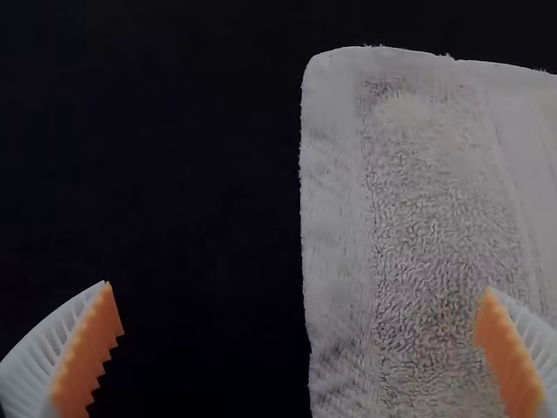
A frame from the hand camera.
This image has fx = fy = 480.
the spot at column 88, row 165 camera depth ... 145mm.
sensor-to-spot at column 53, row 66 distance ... 166mm.
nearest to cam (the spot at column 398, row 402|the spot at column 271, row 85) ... The spot at column 398, row 402.
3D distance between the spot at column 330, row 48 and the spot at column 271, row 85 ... 28mm.
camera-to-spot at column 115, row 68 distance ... 163mm.
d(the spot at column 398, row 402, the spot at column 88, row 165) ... 119mm.
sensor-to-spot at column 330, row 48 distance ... 164mm.
